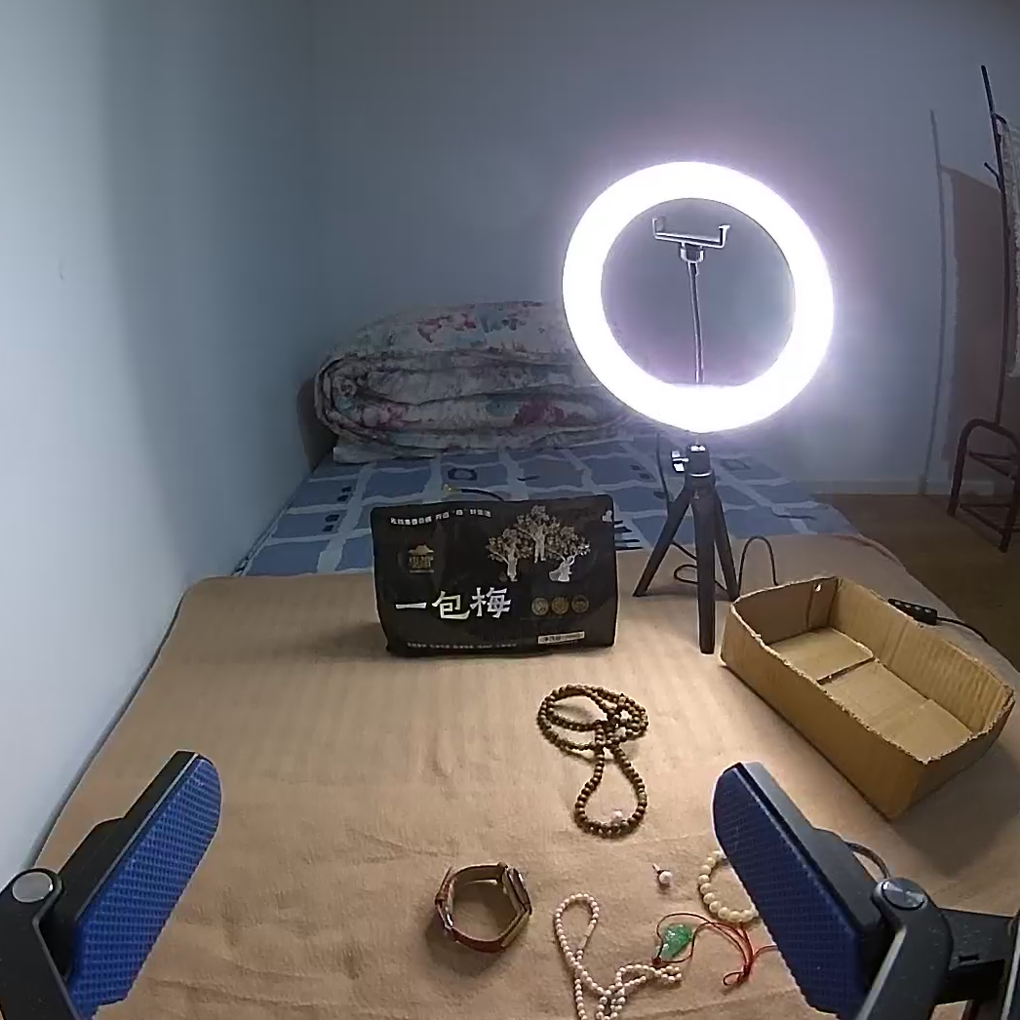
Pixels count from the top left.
Prompt: Any idea how far the black snack bag located at (496, 576) is from the small white stud located at (662, 876)? Report lengths in centimeters. No need to be exact. Number only.
Response: 33

Prompt: I'm curious how wide the black snack bag is. Report lengths in centimeters. No need to be exact. Number only.
Response: 15

Prompt: How far back from the lens is the black snack bag? Report lengths in centimeters. No need to be exact. Number only.
Response: 59

Prompt: Figure out the length of the black snack bag. Report lengths in centimeters. No need to be exact. Number only.
Response: 24

Prompt: Which is nearer in depth, the brown watch or the tripod?
Response: brown watch

Prompt: So how far away from us is the small white stud in this picture? Report lengths in centimeters. No need to be exact. Number only.
Response: 35

